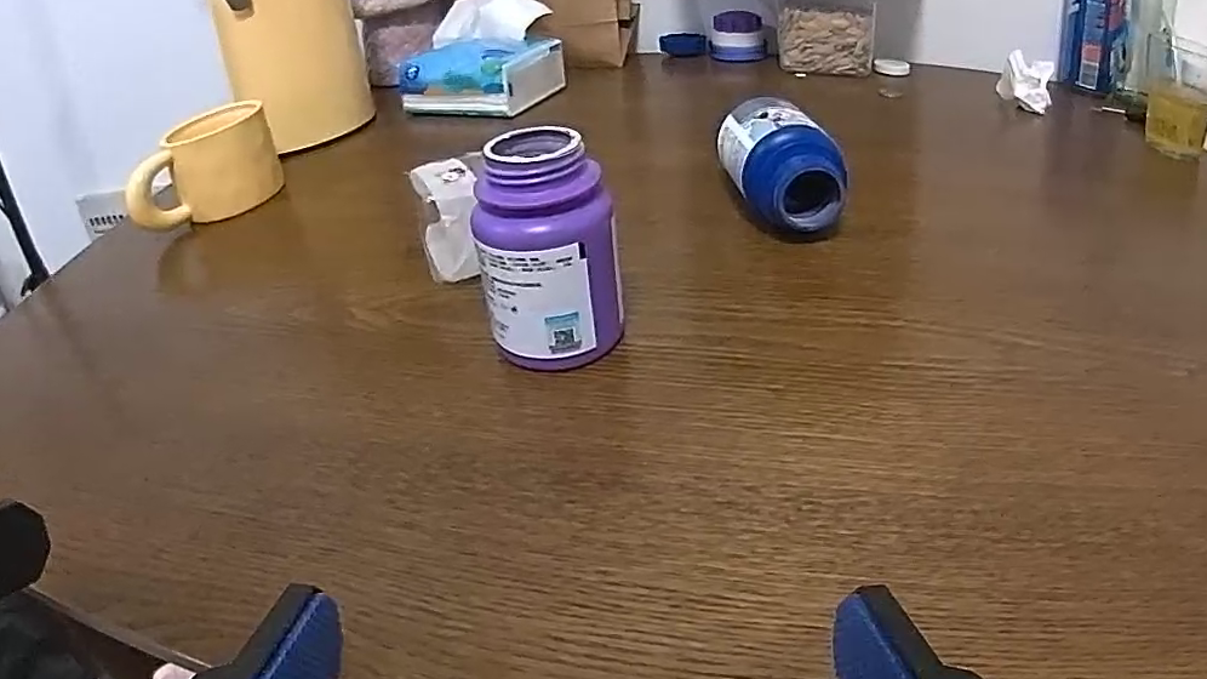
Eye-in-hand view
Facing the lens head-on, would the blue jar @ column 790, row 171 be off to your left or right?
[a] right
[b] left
b
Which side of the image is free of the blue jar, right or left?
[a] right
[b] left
b
